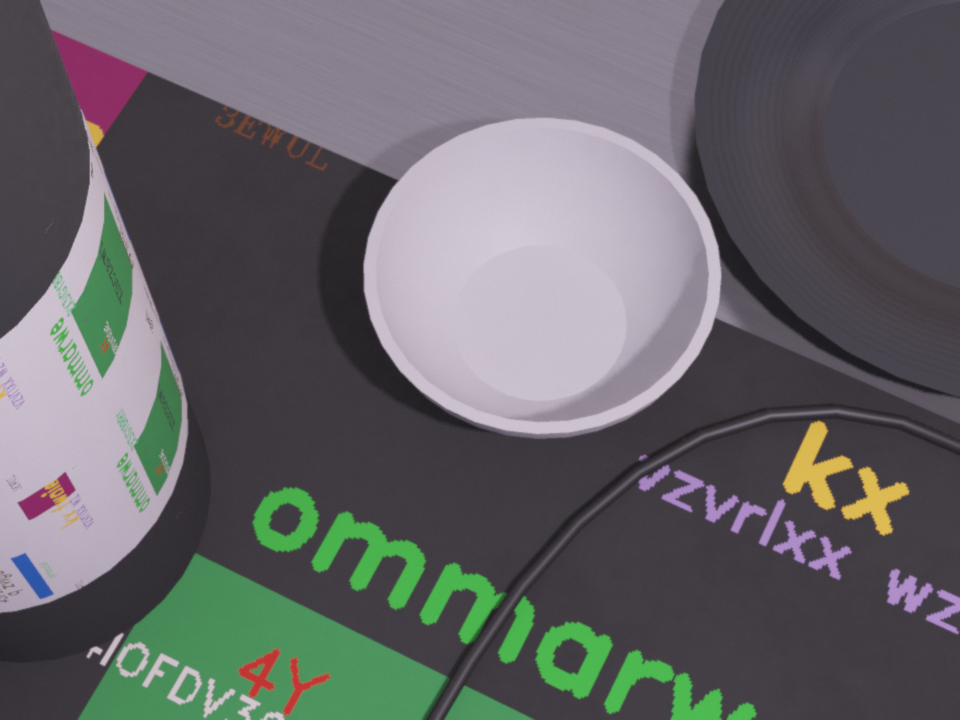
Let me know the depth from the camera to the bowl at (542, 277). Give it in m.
about 0.497 m
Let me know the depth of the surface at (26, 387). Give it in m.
about 0.341 m
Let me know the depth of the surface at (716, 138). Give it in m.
about 0.503 m
